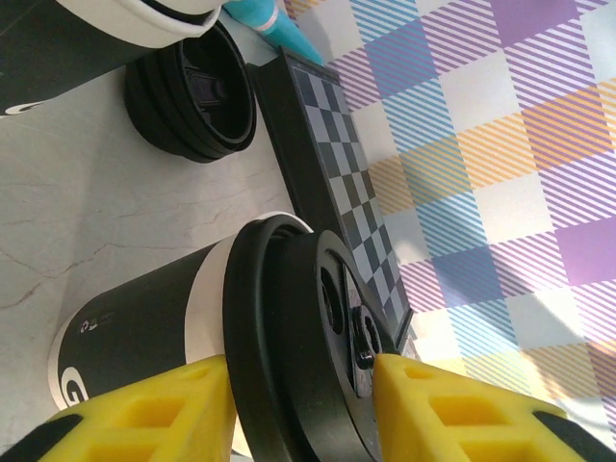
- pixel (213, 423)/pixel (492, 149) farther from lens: pixel (492, 149)
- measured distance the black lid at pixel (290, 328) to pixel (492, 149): 548 mm
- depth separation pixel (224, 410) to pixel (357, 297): 49 mm
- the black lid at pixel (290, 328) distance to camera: 89 mm
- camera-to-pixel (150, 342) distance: 117 mm
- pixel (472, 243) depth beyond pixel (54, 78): 445 mm
